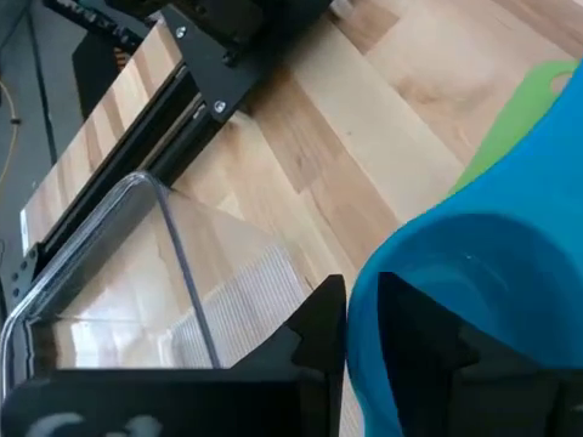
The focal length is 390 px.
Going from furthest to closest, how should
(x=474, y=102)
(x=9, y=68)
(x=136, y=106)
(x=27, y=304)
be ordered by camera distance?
(x=9, y=68)
(x=136, y=106)
(x=27, y=304)
(x=474, y=102)

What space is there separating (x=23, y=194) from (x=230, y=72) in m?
3.181

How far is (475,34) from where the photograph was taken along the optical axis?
20.6 cm

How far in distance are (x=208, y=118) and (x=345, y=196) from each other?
138 mm

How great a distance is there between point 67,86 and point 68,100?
13.8cm

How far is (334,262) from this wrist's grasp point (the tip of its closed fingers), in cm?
12.3

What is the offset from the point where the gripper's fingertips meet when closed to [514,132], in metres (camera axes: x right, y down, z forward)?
(0.088, -0.062, 0.073)

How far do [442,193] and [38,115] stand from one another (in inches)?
139.83

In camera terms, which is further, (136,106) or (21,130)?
(21,130)

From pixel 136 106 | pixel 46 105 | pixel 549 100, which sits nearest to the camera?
pixel 549 100

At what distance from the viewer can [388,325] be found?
0.295 ft

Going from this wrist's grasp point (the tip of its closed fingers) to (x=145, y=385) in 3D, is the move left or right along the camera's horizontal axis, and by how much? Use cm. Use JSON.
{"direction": "left", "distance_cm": 3.2}

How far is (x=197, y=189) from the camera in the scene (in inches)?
12.89

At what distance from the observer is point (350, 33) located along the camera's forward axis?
26.1 cm

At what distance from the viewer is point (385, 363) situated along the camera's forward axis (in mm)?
93

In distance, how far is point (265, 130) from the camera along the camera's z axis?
0.955 ft

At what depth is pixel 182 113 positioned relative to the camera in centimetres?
33.5

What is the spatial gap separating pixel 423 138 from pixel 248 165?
0.434 feet

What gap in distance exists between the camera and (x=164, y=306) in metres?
0.316

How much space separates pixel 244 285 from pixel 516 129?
7.45 inches

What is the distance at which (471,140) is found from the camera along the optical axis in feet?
0.642

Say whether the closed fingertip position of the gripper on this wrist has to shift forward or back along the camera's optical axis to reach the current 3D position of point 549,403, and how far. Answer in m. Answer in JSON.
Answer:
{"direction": "back", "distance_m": 0.073}

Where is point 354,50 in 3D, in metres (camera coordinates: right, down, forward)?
(0.041, -0.110, 0.256)

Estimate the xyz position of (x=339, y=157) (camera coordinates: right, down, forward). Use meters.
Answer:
(0.030, -0.038, 0.245)

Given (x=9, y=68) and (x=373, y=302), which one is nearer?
(x=373, y=302)

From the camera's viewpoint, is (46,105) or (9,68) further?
(9,68)

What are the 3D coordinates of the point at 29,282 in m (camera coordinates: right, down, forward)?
(-0.267, 0.066, 0.422)
